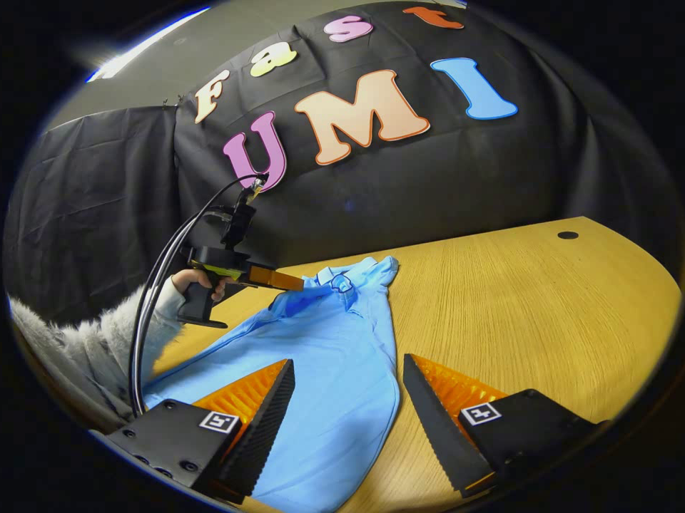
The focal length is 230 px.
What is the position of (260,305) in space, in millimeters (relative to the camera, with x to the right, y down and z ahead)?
(-214, 142, 552)

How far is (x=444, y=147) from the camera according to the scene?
0.498 metres

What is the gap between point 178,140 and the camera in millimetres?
823

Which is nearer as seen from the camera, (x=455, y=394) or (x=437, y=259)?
(x=455, y=394)

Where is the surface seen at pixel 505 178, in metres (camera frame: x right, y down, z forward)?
(0.431, -0.240, 0.456)

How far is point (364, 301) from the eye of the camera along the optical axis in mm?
379

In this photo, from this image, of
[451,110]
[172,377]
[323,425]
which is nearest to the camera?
[323,425]

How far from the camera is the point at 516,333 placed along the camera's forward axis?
0.621 ft

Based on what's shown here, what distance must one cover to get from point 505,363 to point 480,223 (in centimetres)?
49.9

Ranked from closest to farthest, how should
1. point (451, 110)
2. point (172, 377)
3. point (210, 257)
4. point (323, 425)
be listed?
1. point (323, 425)
2. point (210, 257)
3. point (172, 377)
4. point (451, 110)

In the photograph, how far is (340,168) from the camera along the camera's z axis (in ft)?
2.125

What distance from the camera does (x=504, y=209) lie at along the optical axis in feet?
1.627

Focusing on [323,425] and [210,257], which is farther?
[210,257]

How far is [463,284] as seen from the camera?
0.342 m

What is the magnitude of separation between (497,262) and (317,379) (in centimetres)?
38.6

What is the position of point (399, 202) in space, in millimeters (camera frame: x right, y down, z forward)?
(164, -175, 622)

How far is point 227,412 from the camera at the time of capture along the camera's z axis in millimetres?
68

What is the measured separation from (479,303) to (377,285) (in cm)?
19.3

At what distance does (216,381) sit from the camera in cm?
27.1

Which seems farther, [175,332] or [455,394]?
[175,332]

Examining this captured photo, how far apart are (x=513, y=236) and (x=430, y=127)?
388 millimetres

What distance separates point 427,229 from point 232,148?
806mm

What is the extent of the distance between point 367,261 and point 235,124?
804mm
